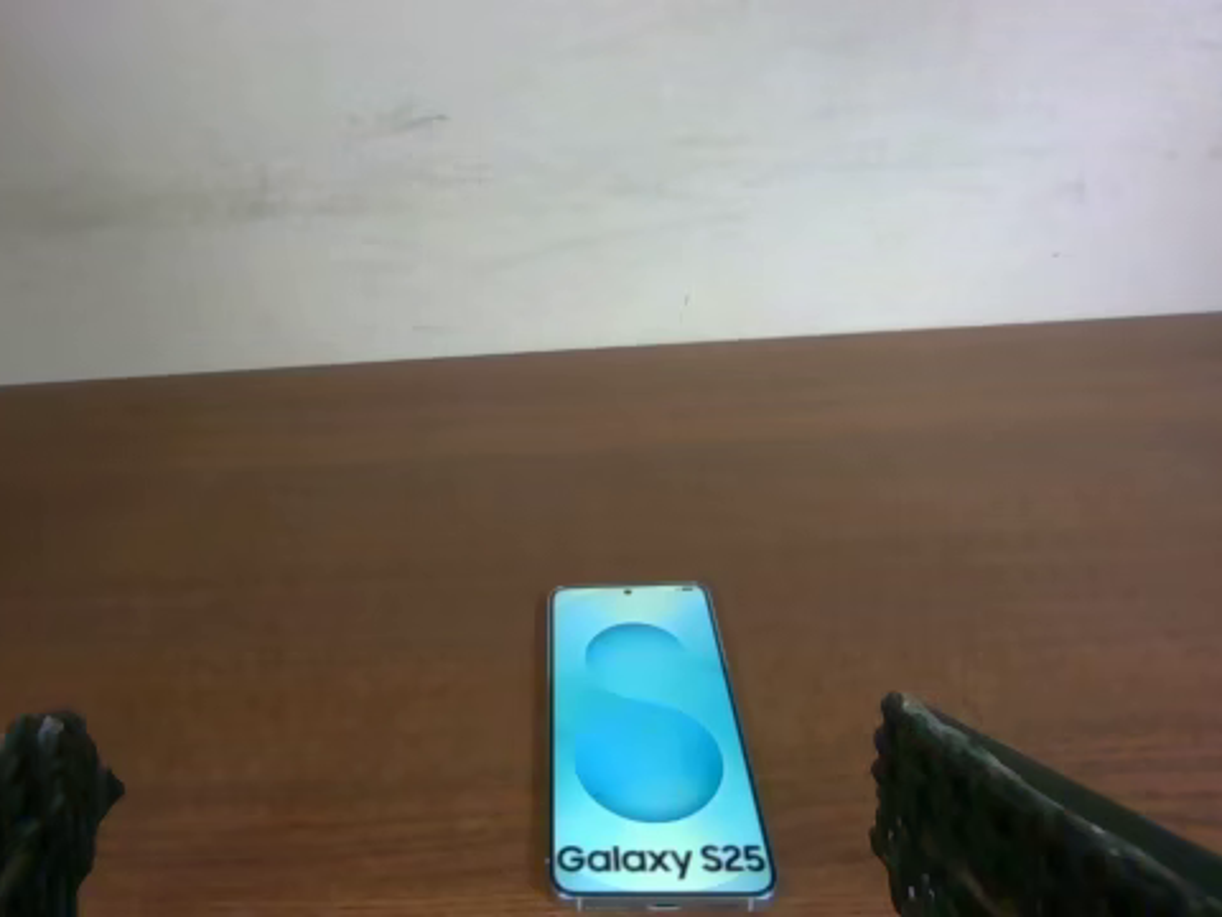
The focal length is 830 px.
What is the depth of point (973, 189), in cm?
55.7
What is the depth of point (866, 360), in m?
0.572
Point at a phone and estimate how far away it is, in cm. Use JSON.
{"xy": [660, 849], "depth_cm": 25.8}
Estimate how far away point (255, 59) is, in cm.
51.8
